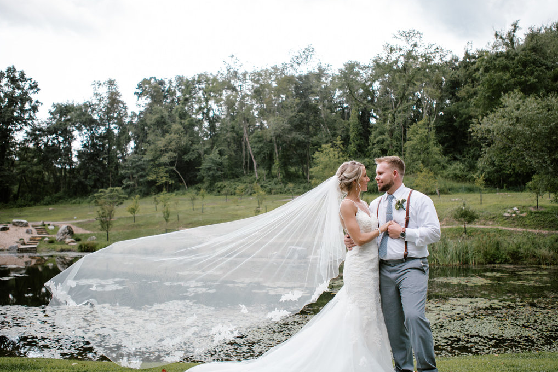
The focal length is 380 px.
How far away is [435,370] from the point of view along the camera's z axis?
3.66 metres

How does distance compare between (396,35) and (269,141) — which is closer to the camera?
(396,35)

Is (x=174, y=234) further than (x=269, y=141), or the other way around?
(x=269, y=141)

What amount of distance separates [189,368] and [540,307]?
8934mm

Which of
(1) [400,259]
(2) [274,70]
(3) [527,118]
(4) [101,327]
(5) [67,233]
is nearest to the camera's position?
(1) [400,259]

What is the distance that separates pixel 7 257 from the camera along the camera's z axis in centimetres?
1962

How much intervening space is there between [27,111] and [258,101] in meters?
29.2

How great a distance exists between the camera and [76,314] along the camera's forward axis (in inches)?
222

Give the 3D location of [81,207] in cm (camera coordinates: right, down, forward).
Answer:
(-2208, 236, 4338)

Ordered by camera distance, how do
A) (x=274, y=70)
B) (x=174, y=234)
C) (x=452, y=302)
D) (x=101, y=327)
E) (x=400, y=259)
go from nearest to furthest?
1. (x=400, y=259)
2. (x=101, y=327)
3. (x=174, y=234)
4. (x=452, y=302)
5. (x=274, y=70)

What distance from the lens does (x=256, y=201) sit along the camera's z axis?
35407mm

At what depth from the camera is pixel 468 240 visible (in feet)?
58.1

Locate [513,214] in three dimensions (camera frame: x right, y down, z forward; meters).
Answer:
(12.89, 1.58, 20.58)

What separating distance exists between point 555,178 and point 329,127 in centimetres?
3379

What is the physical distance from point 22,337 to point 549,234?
20345 millimetres

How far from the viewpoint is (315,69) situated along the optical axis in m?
50.3

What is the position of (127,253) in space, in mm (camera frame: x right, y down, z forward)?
(-2433, 1081, 6207)

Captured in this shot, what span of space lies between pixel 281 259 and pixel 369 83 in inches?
1798

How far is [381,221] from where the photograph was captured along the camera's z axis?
14.4 ft

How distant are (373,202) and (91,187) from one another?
5348 cm

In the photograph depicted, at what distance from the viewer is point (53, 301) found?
6120 millimetres

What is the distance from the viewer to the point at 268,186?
44.4 metres
